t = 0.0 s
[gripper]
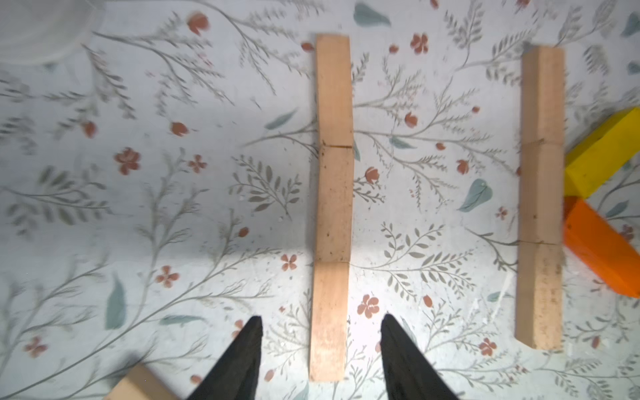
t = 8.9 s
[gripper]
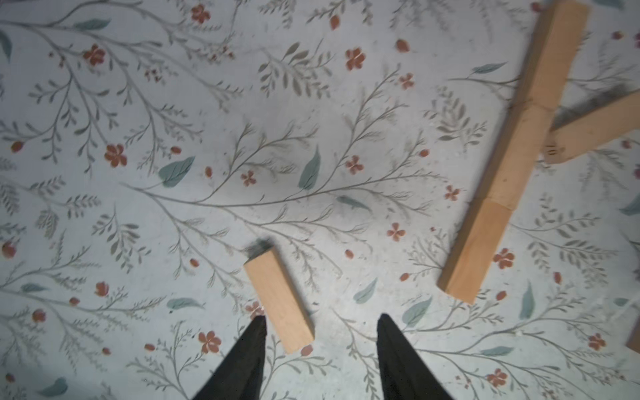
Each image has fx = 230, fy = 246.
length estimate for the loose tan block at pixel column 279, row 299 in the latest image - 0.076 m
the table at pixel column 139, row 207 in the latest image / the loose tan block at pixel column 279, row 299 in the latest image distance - 0.133 m
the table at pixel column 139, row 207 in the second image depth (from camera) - 0.182 m
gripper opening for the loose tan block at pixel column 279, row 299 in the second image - 0.027 m
